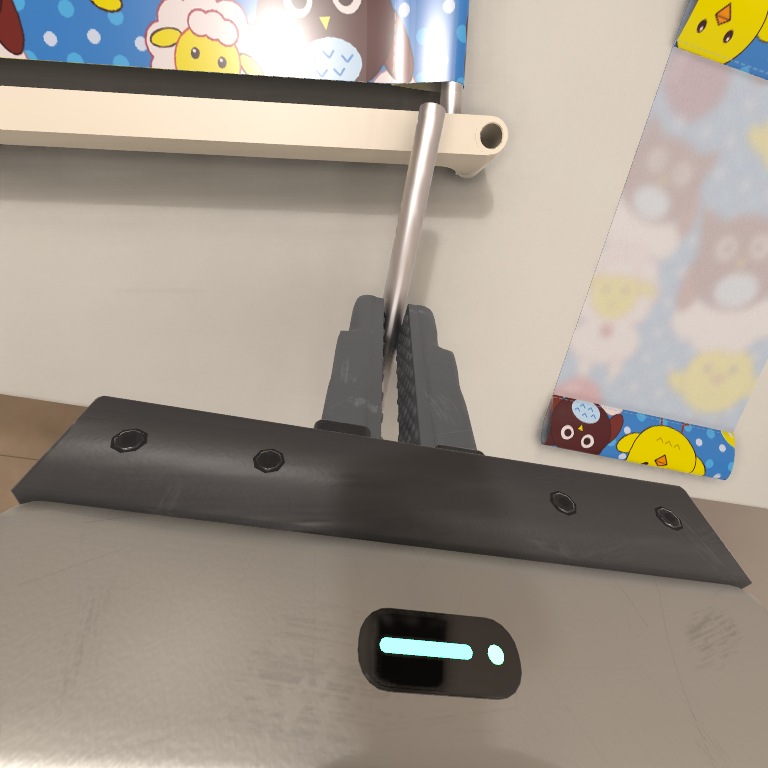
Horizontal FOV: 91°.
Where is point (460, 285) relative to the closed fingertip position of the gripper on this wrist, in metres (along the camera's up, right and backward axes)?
(0.031, 0.040, -0.061)

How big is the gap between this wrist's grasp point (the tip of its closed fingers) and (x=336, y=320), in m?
0.068

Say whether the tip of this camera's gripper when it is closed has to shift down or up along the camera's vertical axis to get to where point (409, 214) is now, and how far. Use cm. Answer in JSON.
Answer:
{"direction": "up", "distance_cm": 3.8}

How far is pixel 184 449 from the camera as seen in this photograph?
0.189ft

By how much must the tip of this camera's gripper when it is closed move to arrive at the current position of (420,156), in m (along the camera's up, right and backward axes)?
(0.057, 0.010, 0.016)

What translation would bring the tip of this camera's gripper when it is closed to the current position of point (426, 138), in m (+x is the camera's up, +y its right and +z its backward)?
(0.062, 0.012, 0.018)

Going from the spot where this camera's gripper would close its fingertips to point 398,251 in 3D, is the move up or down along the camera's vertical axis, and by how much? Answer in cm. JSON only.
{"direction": "up", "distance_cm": 2.5}

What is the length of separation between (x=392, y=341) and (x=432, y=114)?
0.264 ft

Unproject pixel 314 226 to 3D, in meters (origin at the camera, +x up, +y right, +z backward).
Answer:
(0.083, -0.037, -0.199)

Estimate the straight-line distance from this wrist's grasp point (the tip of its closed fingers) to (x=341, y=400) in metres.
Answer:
0.066

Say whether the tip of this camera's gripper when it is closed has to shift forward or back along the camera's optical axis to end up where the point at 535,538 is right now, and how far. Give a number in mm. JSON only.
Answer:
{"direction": "back", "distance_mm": 92}

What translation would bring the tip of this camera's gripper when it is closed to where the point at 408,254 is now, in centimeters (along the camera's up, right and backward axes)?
(2.4, 0.7, 0.9)

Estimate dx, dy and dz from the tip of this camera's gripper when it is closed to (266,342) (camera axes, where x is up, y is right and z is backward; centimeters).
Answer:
(-0.1, -6.9, -6.1)

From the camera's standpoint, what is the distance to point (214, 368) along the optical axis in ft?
0.699

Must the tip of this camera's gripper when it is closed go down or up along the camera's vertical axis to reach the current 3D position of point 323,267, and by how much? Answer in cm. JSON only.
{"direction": "up", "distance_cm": 3.9}

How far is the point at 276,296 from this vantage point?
206 millimetres

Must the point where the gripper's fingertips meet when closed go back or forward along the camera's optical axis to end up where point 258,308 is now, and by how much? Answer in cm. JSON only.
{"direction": "forward", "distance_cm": 5.6}

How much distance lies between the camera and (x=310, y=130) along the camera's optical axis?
0.157 metres
